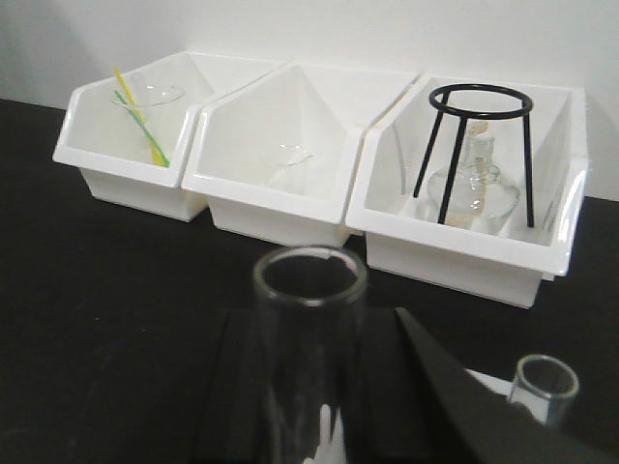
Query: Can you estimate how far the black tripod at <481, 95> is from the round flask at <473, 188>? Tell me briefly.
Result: About 91 millimetres.
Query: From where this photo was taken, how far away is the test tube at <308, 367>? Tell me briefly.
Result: Its depth is about 88 millimetres.
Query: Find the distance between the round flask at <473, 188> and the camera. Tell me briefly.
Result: Around 413 millimetres.
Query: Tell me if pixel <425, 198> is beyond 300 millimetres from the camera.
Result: yes
